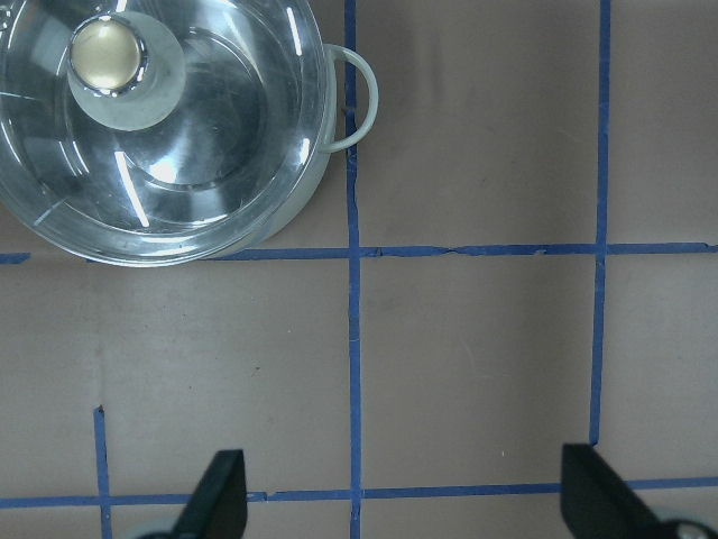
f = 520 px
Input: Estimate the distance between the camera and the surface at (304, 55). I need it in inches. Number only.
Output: 14.0
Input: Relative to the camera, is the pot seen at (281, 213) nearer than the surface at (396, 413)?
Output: Yes.
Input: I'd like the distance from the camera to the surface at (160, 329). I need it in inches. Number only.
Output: 19.4
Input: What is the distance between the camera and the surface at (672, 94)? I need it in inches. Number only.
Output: 19.1
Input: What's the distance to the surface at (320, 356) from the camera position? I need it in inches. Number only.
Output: 19.7
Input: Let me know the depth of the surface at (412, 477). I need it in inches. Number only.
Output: 20.2
